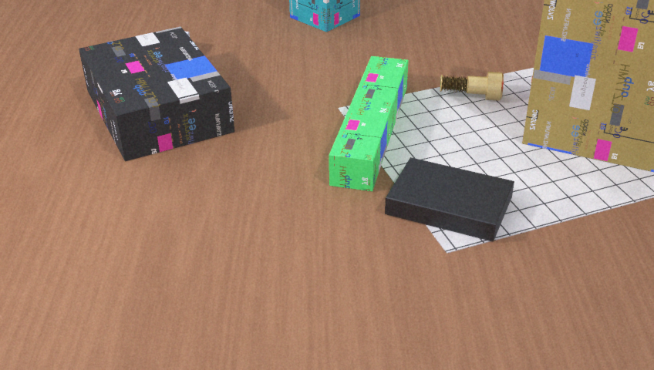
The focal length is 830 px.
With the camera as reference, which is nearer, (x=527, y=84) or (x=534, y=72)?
(x=534, y=72)

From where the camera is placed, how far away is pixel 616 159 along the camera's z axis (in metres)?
0.810

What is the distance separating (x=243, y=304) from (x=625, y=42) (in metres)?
0.409

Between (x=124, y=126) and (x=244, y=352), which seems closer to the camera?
(x=244, y=352)

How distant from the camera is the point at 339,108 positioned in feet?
2.966

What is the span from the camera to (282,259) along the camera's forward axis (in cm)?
70.8

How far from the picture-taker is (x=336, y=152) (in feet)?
2.533

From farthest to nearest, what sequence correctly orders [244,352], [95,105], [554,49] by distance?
[95,105]
[554,49]
[244,352]

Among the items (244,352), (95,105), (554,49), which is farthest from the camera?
(95,105)

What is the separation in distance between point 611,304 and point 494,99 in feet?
1.022

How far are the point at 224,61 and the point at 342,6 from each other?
0.571 feet

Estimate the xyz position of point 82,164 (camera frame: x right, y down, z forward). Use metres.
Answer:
(-0.243, -0.020, 0.825)

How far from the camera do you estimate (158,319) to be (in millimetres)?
652

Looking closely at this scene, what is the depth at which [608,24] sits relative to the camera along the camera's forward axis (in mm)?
739

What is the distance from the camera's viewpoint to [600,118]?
79.3cm

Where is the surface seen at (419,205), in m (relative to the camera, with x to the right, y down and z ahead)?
(0.081, 0.018, 0.732)

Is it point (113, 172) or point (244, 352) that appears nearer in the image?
point (244, 352)

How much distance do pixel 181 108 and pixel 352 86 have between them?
0.703ft

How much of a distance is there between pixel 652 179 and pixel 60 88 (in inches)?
25.35

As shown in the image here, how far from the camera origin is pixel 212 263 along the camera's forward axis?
2.312 ft

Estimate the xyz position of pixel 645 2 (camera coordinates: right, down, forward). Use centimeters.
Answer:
(27.5, -15.7, 71.5)

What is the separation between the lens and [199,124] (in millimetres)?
843

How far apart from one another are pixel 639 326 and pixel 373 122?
12.26 inches
